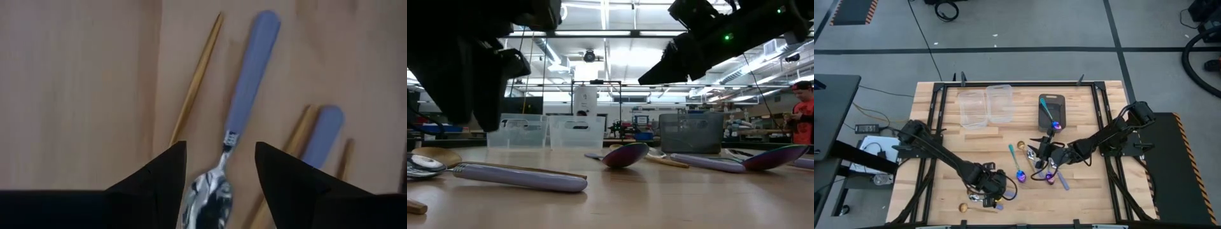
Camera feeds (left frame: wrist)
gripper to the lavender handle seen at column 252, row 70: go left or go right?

right

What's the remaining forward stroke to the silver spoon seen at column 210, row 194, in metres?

around 0.018 m

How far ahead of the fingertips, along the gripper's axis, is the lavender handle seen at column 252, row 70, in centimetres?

around 4.3 cm

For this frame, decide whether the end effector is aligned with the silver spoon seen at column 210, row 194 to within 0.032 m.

no

